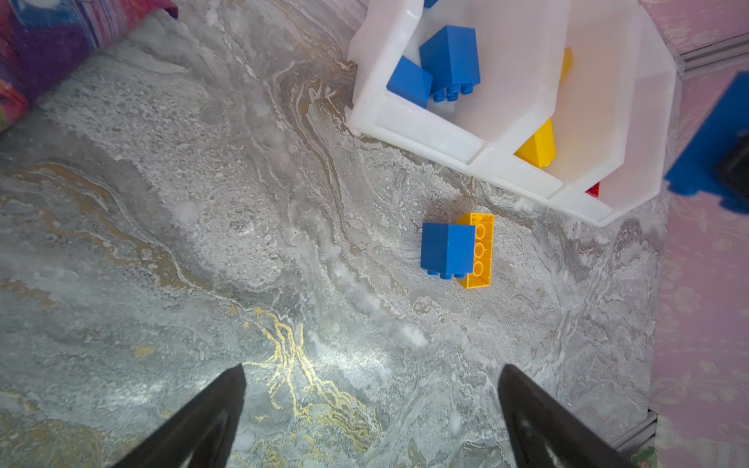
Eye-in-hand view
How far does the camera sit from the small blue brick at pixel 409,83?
19.7 cm

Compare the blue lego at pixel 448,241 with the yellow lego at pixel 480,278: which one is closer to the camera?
The blue lego

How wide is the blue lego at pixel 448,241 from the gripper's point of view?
4.4 cm

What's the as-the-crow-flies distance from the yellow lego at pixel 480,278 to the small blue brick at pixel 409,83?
17.2 cm

